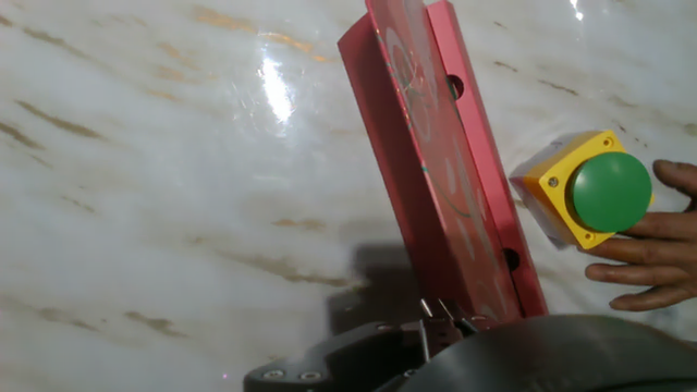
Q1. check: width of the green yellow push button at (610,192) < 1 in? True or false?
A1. false

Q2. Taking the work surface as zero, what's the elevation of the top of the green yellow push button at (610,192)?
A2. 3.4 in

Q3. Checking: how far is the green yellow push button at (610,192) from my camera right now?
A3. 14.4 in

